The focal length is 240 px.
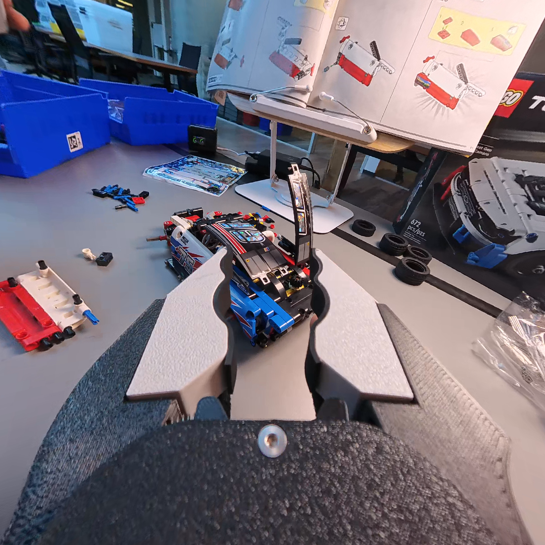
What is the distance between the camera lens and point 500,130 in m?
0.326

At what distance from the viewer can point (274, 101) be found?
38.1 centimetres

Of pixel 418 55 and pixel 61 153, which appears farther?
pixel 61 153

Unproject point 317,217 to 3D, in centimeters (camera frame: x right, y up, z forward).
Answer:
(8.8, 10.8, 47.2)

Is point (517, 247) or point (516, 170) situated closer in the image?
point (516, 170)

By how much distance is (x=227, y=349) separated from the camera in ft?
0.241

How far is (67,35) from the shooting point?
2.454 meters

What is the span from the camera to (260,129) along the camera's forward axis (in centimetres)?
487.4

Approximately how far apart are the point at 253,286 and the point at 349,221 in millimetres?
346

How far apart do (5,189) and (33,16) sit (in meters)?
5.966

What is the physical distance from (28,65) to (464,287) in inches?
253.19

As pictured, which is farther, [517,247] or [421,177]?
[421,177]

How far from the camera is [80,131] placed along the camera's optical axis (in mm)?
483

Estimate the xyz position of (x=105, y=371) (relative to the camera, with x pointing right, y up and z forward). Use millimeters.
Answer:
(-46, -27, 67)

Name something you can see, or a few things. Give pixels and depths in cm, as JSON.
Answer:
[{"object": "grey table", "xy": [46, 383], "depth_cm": 17.5}, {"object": "booklet stand", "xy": [313, 118], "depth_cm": 36.6}, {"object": "sticker sheet", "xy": [194, 174], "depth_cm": 51.4}, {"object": "red-and-white panel assembly", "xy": [41, 299], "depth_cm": 21.9}, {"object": "small white pin", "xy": [88, 253], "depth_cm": 27.5}]

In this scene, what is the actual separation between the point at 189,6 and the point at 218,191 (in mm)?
6300

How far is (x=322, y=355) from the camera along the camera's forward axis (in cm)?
7.2

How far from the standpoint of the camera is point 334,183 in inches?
102.86
